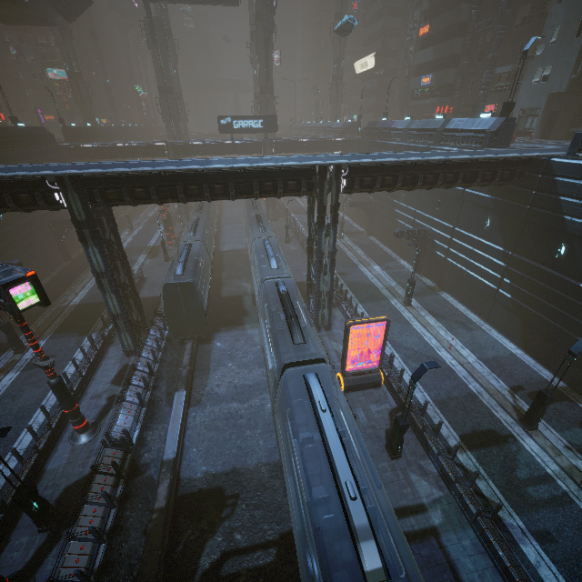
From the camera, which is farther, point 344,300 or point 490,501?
point 344,300

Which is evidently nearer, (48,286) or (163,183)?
(163,183)

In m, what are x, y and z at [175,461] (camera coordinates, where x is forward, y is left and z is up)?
(14.27, 5.69, -8.36)

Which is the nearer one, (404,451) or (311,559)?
(311,559)

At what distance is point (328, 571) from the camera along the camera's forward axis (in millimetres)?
9031

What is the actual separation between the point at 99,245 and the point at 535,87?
1652 inches

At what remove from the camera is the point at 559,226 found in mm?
16938

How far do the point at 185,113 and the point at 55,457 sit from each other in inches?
2343

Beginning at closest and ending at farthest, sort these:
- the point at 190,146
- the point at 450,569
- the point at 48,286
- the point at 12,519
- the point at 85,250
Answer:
1. the point at 450,569
2. the point at 12,519
3. the point at 85,250
4. the point at 48,286
5. the point at 190,146

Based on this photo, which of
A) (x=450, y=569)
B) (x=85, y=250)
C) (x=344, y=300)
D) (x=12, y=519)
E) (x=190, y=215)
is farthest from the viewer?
(x=190, y=215)

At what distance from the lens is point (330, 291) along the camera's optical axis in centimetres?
2066

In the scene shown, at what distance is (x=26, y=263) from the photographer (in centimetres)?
2861

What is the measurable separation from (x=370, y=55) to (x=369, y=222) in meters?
41.4

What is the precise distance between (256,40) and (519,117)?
3759cm

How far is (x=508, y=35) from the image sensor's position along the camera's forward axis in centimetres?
3316

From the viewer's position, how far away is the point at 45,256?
3183 cm

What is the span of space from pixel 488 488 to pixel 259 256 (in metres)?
19.9

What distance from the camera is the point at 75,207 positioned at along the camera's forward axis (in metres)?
15.2

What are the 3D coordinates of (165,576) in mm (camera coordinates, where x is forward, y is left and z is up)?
(11172, 4835, -10945)

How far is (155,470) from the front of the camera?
1444 centimetres

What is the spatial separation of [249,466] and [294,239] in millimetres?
30374

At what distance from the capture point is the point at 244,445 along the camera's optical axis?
15.7 meters

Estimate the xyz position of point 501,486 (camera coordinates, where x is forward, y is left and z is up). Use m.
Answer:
(12.75, -9.22, -8.55)
